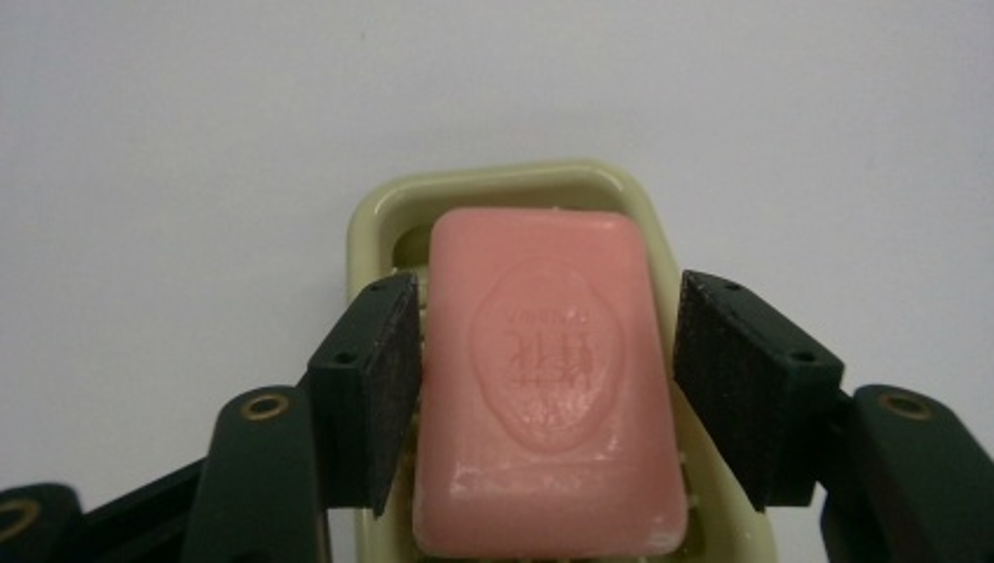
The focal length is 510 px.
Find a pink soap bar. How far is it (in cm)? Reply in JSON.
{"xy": [549, 482], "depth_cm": 8.0}
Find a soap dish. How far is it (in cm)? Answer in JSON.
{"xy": [568, 184], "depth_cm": 14.9}
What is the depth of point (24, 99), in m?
0.194
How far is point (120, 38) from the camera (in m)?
0.211
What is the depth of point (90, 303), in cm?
15.6
